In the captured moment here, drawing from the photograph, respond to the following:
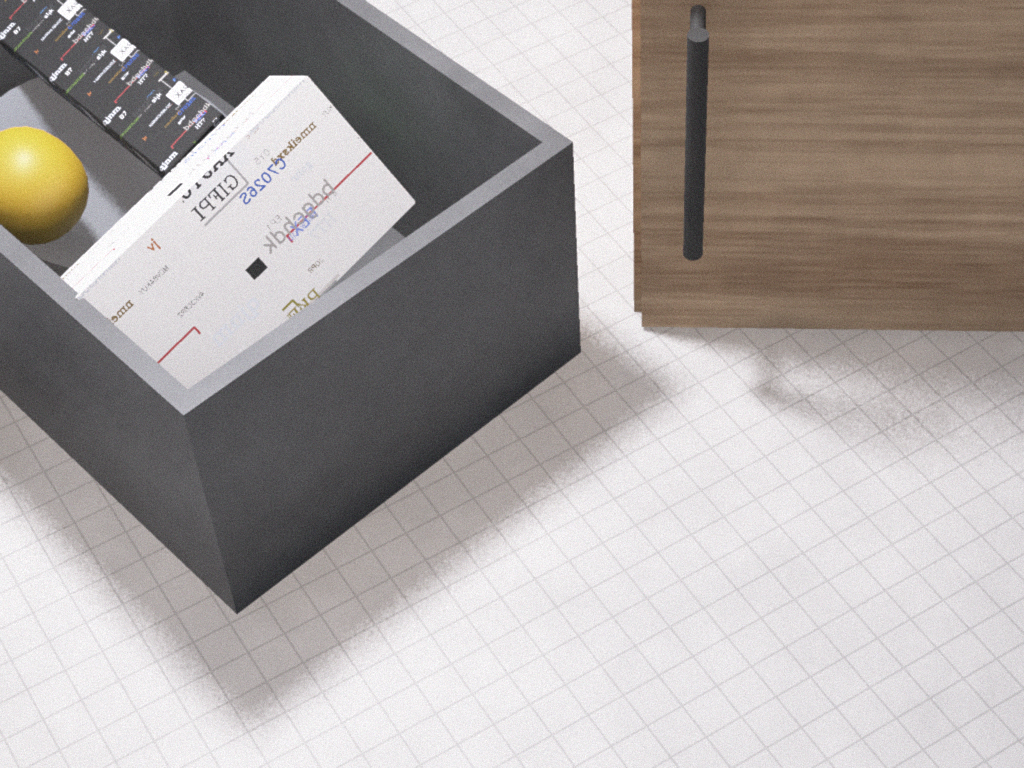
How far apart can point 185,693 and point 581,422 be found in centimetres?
27.4

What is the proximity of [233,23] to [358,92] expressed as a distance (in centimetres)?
12.5

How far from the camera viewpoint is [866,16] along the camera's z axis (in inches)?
41.36

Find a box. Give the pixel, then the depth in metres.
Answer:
(242, 231), 1.078 metres

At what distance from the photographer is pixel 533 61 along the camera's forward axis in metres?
1.402

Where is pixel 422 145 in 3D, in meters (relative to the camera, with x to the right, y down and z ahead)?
(-0.052, -0.138, 1.210)

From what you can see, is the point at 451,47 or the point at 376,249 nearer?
the point at 376,249

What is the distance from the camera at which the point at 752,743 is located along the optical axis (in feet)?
3.478

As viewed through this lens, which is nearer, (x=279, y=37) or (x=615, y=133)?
(x=279, y=37)

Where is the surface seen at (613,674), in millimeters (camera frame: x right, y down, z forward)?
(53, 151, 1090)

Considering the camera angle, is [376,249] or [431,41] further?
[431,41]

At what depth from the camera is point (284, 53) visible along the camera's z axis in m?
1.278

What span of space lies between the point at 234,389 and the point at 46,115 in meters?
0.312

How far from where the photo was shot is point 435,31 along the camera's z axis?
142.6 cm

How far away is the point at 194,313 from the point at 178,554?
150 mm

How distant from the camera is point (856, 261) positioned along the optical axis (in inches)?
46.72

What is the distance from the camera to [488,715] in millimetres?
1078

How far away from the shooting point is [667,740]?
3.489 ft
